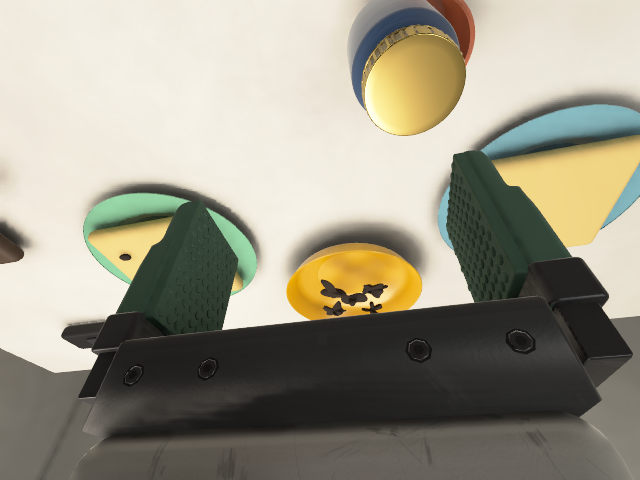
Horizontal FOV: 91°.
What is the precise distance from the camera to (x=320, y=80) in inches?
14.88

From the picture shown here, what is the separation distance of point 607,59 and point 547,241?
445mm

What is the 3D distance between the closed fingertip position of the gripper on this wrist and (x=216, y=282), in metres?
0.053

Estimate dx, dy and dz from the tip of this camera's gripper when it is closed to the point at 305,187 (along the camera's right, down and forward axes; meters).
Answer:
(-0.026, -0.071, 0.363)

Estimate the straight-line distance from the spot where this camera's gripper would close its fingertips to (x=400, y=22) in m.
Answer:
0.157

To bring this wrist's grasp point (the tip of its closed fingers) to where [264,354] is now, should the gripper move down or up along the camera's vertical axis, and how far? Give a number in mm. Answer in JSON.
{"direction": "down", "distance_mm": 34}

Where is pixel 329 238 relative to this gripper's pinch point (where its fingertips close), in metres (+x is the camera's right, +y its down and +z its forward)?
(0.014, 0.008, 0.447)

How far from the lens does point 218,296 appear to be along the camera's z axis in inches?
5.02

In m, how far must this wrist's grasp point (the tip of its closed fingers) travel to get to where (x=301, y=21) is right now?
0.301

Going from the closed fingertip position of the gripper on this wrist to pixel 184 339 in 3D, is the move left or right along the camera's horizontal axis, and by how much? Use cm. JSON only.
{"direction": "left", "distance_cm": 3.5}

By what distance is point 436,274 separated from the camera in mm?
658

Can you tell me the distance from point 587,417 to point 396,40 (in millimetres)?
2488

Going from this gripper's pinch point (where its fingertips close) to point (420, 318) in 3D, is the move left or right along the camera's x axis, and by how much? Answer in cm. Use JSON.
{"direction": "right", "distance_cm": 1.7}

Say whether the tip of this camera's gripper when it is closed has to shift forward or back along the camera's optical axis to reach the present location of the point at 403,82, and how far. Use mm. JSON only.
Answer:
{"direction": "forward", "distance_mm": 75}

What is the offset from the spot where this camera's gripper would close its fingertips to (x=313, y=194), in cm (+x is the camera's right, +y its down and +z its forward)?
(-1.4, -6.2, 37.3)

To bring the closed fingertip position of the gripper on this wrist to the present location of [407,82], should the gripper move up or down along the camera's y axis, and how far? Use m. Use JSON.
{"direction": "up", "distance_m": 0.092}

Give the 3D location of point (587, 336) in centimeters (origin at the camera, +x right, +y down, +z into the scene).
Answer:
(5.2, 1.9, 6.2)

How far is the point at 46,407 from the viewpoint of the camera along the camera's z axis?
236.5 centimetres

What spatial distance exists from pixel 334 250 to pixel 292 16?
32.8cm

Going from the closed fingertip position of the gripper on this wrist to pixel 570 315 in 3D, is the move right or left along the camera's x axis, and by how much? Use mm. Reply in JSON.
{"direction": "right", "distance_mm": 48}
